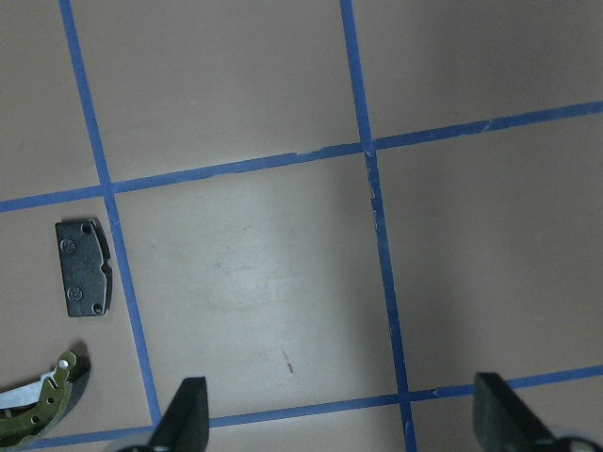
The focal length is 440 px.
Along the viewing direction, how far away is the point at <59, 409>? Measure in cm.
40 cm

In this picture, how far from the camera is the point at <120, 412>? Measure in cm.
43 cm

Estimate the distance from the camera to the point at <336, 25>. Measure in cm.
37 cm

